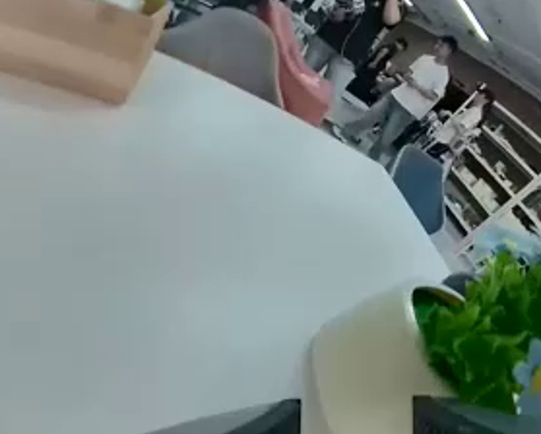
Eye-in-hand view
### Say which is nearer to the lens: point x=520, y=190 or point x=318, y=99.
point x=318, y=99

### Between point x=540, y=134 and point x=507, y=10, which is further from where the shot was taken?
point x=540, y=134

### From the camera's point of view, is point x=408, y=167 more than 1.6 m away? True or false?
false

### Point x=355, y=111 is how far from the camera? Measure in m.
3.65

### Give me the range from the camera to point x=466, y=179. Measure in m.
4.01

